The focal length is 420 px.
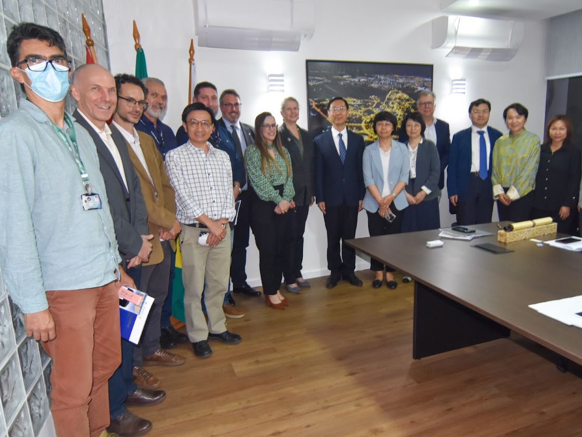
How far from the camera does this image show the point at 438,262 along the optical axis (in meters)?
2.13

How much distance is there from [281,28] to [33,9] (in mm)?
2176

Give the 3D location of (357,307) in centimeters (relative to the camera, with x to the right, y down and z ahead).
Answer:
(59, 79, 367)

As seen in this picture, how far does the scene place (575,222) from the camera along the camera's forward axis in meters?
4.30

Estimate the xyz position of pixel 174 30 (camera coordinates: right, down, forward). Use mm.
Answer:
(-1044, -1706, 4014)

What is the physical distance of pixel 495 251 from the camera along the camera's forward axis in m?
2.29

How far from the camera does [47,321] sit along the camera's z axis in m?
1.51

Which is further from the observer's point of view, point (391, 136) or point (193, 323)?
point (391, 136)

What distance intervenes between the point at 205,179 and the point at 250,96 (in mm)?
1689

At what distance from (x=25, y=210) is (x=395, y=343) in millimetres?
2394

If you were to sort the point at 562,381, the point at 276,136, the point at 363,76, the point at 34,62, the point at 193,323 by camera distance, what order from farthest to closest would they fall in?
the point at 363,76, the point at 276,136, the point at 193,323, the point at 562,381, the point at 34,62

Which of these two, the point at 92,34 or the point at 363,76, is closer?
the point at 92,34

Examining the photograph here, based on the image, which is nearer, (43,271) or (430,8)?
(43,271)

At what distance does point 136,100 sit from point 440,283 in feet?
6.26

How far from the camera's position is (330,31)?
173 inches

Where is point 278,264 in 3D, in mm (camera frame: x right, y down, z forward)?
(-103, 409, 3792)

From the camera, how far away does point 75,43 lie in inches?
115

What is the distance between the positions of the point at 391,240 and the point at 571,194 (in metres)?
2.25

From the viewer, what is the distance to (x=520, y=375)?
97.7 inches

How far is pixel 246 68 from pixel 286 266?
1.95m

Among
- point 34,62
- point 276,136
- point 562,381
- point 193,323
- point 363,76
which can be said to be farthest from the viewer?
point 363,76

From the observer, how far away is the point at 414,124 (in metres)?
3.99

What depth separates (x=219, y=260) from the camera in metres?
3.01
